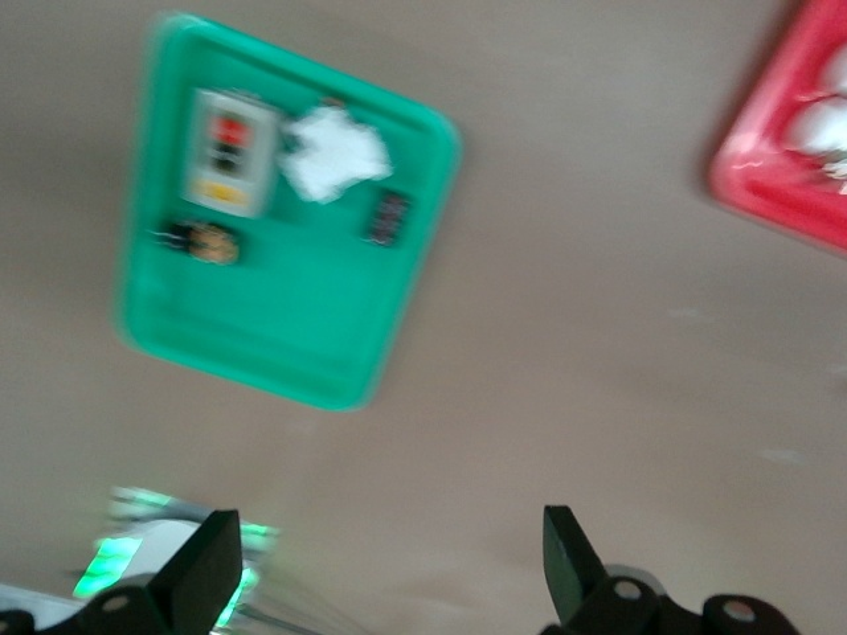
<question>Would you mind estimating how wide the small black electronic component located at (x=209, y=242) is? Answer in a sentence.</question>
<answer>It's about 0.033 metres across.</answer>
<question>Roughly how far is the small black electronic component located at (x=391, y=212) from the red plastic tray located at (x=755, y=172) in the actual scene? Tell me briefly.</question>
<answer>Just about 0.339 metres.</answer>
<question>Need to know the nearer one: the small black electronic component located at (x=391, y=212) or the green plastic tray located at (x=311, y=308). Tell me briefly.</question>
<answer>The small black electronic component, I think.</answer>
